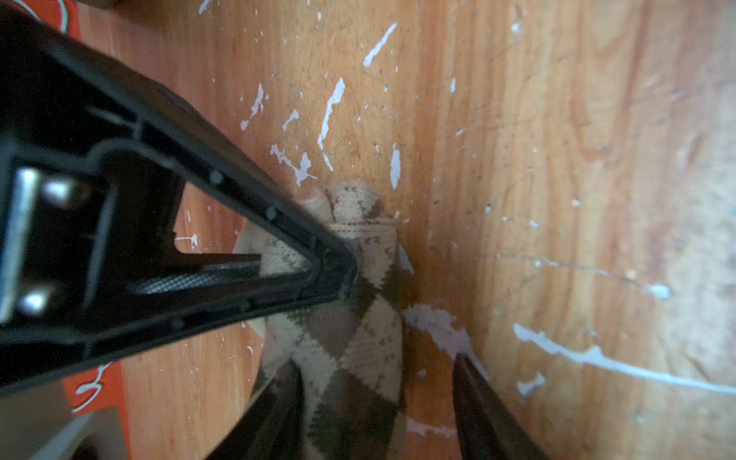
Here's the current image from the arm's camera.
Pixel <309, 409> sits 82 mm from the camera.
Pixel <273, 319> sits 90 mm from the camera.
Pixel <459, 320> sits 98 mm from the camera.
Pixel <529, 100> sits 79 mm from the camera.
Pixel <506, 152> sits 83 mm from the camera.
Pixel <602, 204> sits 71 mm from the camera.
